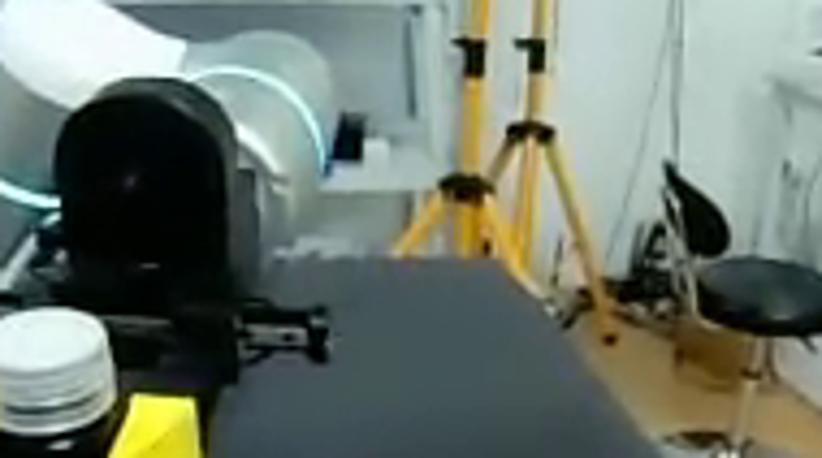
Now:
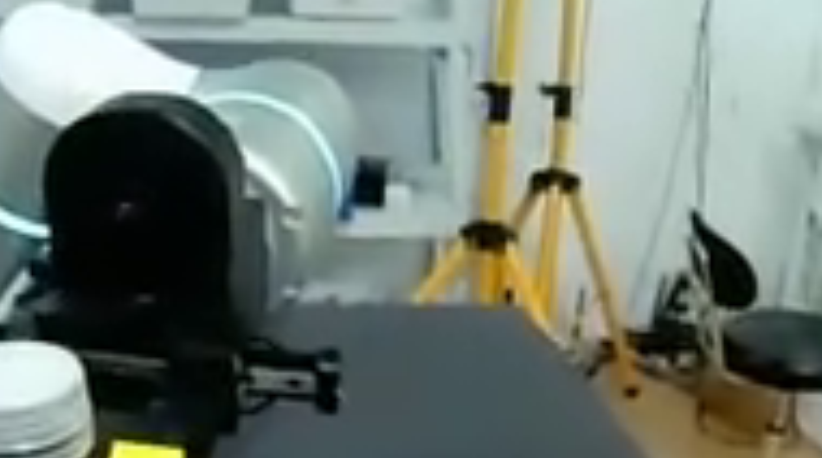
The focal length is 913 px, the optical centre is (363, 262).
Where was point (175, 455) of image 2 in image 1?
[186, 405]
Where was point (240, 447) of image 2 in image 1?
[240, 395]
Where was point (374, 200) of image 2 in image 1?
[353, 155]
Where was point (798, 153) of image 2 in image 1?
[772, 103]
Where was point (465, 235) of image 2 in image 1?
[442, 187]
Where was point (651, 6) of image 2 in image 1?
out of view
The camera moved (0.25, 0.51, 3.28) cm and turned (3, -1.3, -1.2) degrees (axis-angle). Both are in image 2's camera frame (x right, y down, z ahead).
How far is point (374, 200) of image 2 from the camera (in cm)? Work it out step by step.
In image 1: (353, 155)
Lens distortion: small
Corrected for the turn = (353, 155) rotated by (-3, 1.3, 1.2) degrees = (375, 203)
Disparity in y = 203 − 200 = 3 px, too small to triangulate
Depth by eye ≈ 205.1 cm
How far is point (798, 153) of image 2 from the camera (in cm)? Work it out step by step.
In image 1: (772, 103)
Lens distortion: too large to triangulate
Depth by eye ≈ 252.5 cm
